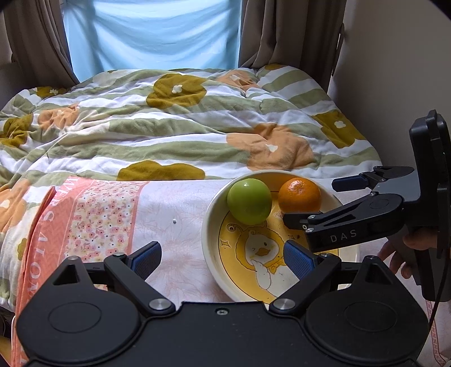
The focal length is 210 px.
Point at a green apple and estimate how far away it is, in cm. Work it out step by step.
Pixel: (249, 200)
Endpoints: (242, 180), (257, 223)
Apparent size = √((257 − 242)² + (223 − 180)²) = 46 px
Actual size ≈ 5.5 cm
Distance = focal length × actual size ÷ apparent size = 210 × 5.5 ÷ 46 = 25.1 cm
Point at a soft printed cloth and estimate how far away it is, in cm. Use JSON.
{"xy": [121, 125], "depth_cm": 65.5}
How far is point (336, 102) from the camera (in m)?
1.093
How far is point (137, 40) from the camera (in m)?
0.992
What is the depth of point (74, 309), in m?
0.049
